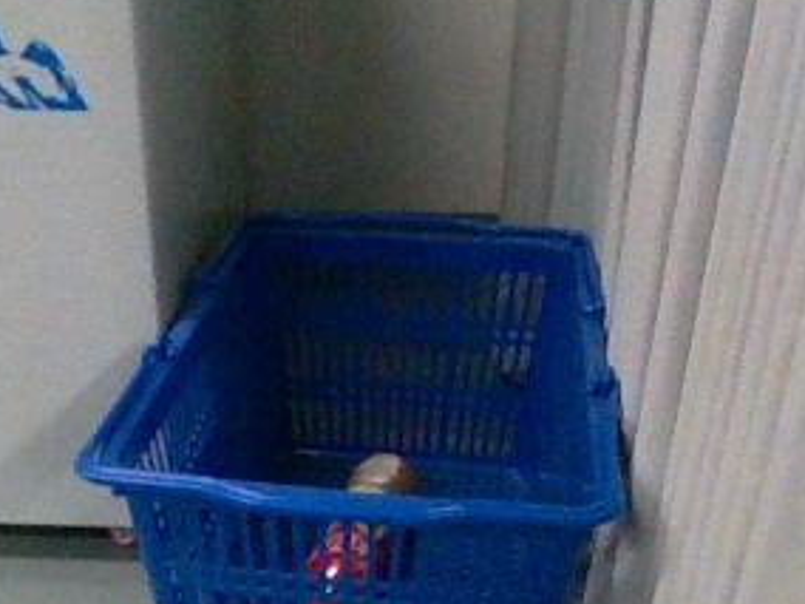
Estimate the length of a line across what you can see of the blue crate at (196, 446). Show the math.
True size ~ 32.2 cm
Edge pixels: (95, 436), (621, 504)
Apparent size = sqrt((621 - 95)**2 + (504 - 436)**2) = 530 px
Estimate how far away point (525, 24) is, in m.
1.055
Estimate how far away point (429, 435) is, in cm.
106.0
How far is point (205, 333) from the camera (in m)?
0.838
